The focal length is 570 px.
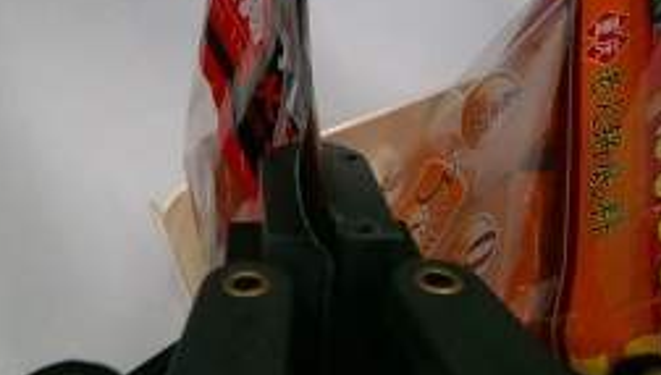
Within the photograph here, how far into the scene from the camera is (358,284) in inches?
3.26

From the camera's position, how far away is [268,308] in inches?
2.67

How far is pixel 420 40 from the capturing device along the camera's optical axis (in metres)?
0.400

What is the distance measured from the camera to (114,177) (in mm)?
313

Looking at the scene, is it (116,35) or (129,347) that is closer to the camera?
(129,347)

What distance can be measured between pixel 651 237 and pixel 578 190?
31 mm

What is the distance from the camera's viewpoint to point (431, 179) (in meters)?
0.256

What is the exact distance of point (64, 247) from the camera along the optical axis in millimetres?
289

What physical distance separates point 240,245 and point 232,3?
0.059m

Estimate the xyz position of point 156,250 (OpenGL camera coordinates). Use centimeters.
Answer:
(-9.3, -3.4, -29.7)

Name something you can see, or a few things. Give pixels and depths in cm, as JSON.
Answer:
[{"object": "red-and-black packet", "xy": [255, 32], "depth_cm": 11.2}]

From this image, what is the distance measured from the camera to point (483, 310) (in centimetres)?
7.0

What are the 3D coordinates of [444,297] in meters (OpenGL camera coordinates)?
(0.014, -0.013, -0.072)

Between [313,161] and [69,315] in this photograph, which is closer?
[313,161]

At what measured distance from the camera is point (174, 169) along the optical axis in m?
0.322

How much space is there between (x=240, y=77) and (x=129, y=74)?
248 millimetres

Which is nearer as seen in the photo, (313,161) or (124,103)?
(313,161)

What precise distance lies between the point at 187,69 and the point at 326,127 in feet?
0.318
